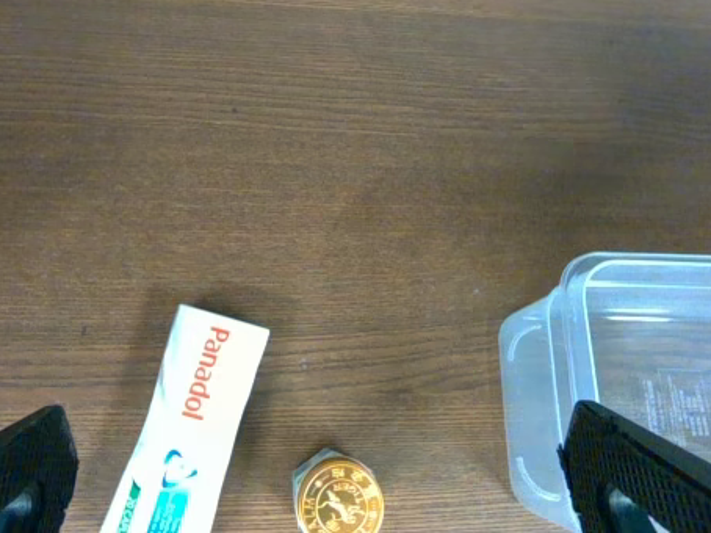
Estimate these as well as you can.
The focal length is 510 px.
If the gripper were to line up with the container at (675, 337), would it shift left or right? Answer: right
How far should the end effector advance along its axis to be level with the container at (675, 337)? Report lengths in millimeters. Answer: 195
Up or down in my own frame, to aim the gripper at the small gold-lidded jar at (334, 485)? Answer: down
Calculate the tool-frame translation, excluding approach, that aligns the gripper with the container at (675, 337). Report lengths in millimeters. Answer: 225 right, 119 down
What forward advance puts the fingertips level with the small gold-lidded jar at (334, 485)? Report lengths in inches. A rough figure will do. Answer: 4
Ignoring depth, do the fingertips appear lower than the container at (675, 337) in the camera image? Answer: yes
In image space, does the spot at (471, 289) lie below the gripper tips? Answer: no
